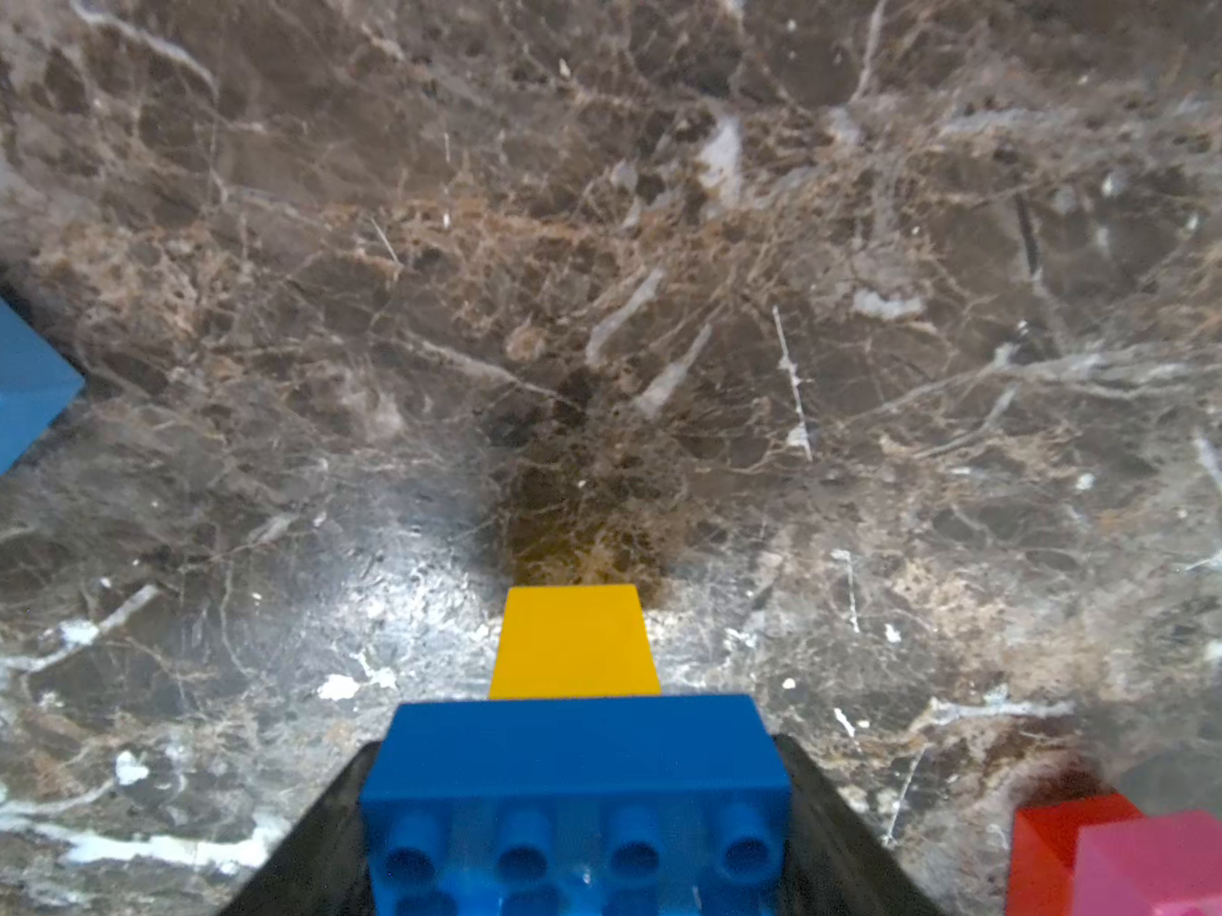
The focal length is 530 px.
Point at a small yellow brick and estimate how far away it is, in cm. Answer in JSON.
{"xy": [573, 644], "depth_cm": 11.1}
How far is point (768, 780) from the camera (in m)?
0.08
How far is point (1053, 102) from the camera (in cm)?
10.7
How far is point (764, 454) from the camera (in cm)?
12.5
